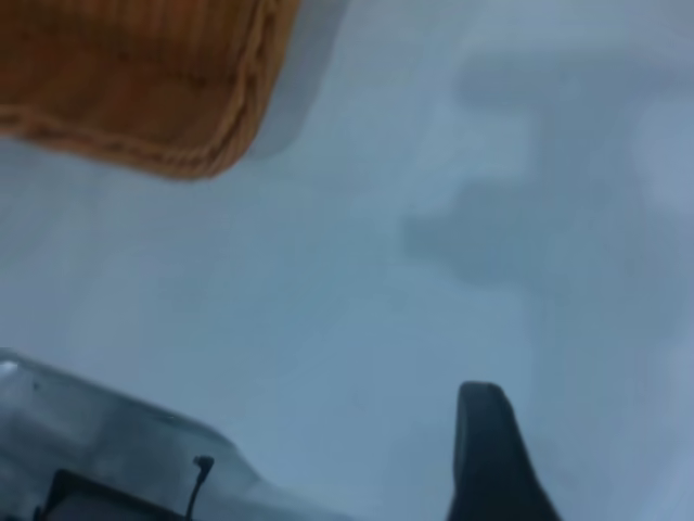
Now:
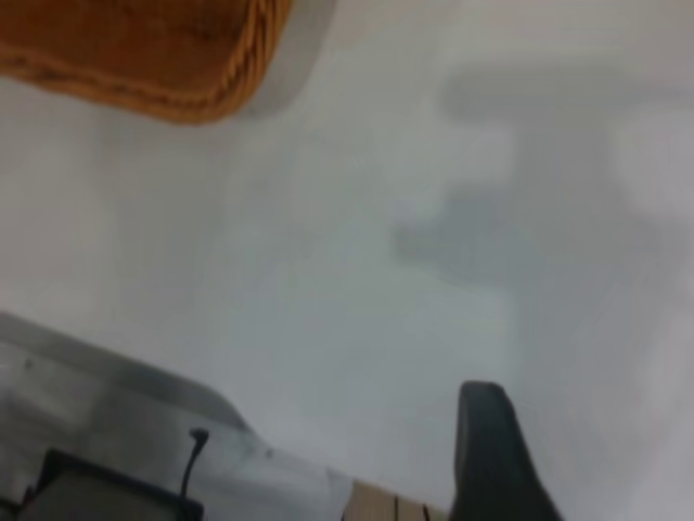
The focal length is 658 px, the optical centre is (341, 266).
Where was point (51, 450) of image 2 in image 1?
[59, 471]
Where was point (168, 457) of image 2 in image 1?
[174, 478]
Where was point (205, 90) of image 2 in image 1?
[199, 147]
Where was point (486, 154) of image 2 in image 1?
[484, 196]
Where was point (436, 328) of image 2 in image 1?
[436, 367]
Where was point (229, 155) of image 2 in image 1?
[228, 197]
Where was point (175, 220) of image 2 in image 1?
[175, 260]
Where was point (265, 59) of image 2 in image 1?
[258, 116]
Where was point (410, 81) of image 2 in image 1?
[407, 124]
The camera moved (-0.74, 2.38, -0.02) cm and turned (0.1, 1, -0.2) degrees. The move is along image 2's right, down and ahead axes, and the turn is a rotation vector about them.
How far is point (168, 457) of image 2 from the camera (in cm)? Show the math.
Match in image 1: (174, 478)
Lens distortion: small
Without the rotation = (174, 478) rotated by (-0.1, -1, 0.2) degrees = (161, 480)
Parallax in y = 480 - 457 = 23 px
Pixels from centre = 480 - 266 = 214 px
Depth = (focal length · move down - pixels from centre · move ahead) / parallax = (658 · 2.38 - 214 · (-0.02)) / 23 = (1566.04 - (-4.28)) / 23 = 1570.32 / 23 = 68.3 cm
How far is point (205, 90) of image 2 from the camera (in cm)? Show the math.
Match in image 1: (199, 147)
Lens distortion: small
Without the rotation = (199, 147) rotated by (-0.1, -1, 0.2) degrees = (187, 147)
Parallax in y = 147 - 90 = 57 px
Pixels from centre = 147 - 266 = -119 px
Depth = (focal length · move down - pixels from centre · move ahead) / parallax = (658 · 2.38 - (-119) · (-0.02)) / 57 = (1566.04 - 2.38) / 57 = 1563.66 / 57 = 27.4 cm
